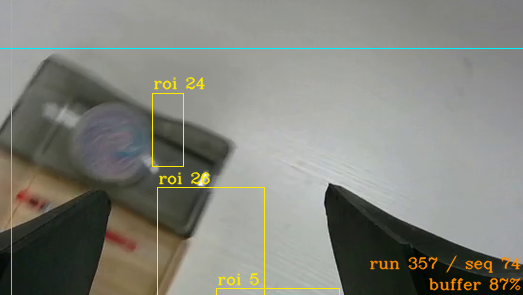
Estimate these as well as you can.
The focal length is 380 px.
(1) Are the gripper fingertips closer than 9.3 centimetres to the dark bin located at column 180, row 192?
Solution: no
